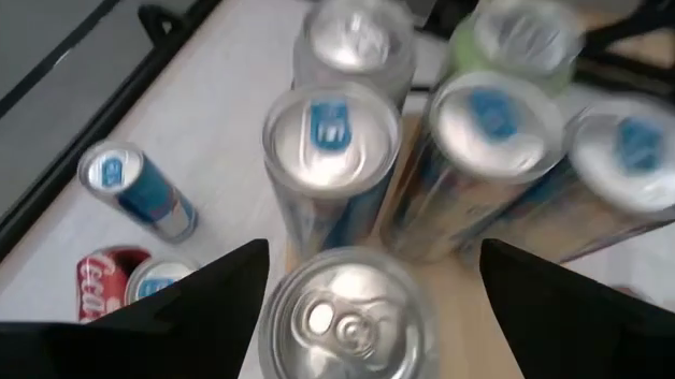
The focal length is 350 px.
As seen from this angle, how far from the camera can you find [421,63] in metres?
0.520

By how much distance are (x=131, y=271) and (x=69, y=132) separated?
1382 millimetres

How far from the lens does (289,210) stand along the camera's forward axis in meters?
0.150

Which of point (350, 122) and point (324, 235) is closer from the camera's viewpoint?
point (350, 122)

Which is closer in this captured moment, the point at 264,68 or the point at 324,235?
the point at 324,235

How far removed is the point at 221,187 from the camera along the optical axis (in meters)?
0.426

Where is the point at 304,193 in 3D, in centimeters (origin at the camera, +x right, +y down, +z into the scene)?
(-1.2, 0.2, 12.4)

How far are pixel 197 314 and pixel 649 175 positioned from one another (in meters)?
0.158

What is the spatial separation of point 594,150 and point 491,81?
47mm

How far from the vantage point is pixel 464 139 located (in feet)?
0.436

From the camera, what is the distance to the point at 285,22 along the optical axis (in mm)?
549

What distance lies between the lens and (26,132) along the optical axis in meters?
1.341

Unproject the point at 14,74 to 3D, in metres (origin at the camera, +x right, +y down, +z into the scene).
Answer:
(-1.403, -0.499, 1.509)

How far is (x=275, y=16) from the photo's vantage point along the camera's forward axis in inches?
21.77

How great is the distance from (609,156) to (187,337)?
0.152 metres

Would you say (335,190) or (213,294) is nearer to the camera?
(213,294)

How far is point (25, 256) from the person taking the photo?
1.255 feet
